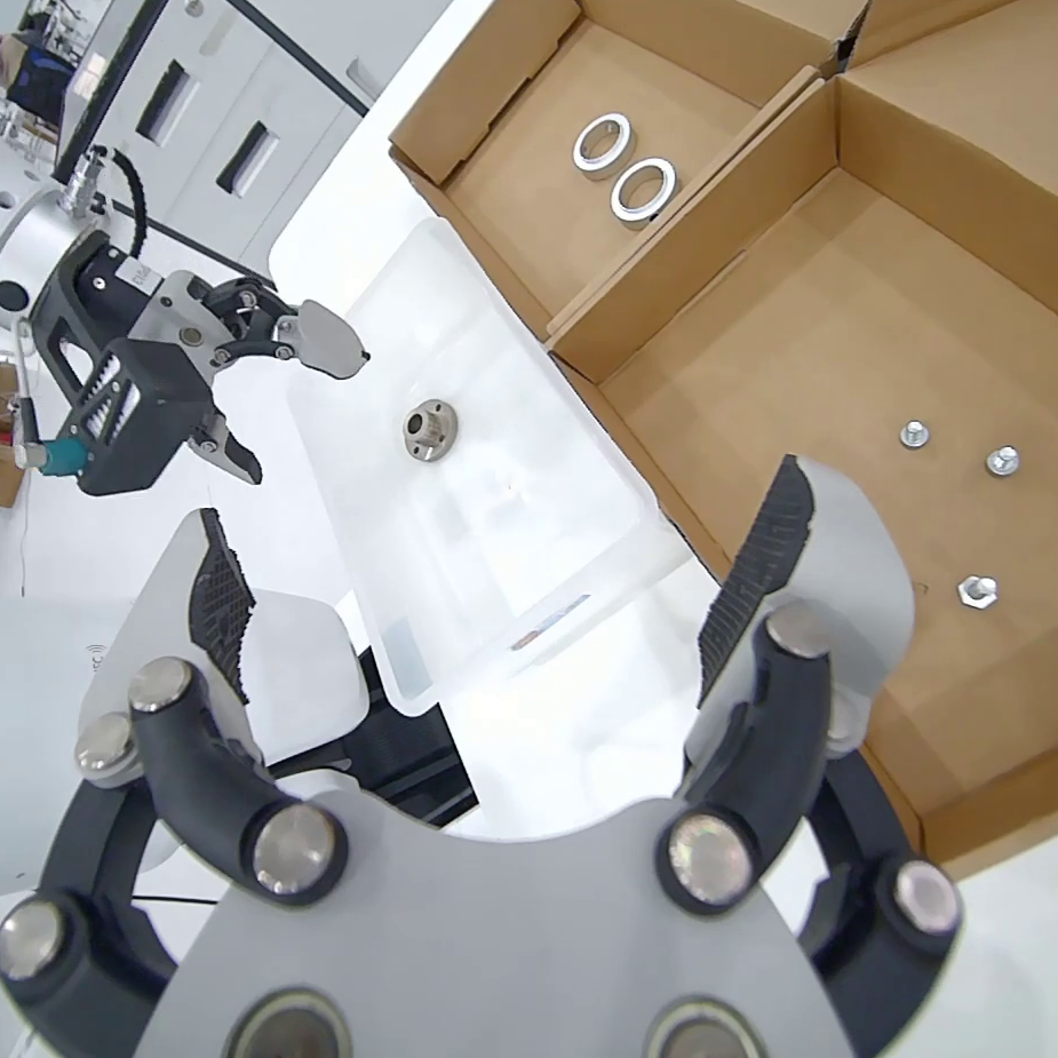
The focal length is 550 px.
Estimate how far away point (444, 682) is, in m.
0.31
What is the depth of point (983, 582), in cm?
24.5
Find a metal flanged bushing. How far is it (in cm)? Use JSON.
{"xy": [660, 165], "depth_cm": 39.2}
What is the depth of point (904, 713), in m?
0.25
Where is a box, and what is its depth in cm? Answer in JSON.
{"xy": [996, 232], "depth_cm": 25.1}
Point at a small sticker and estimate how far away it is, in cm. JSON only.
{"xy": [132, 270], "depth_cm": 28.0}
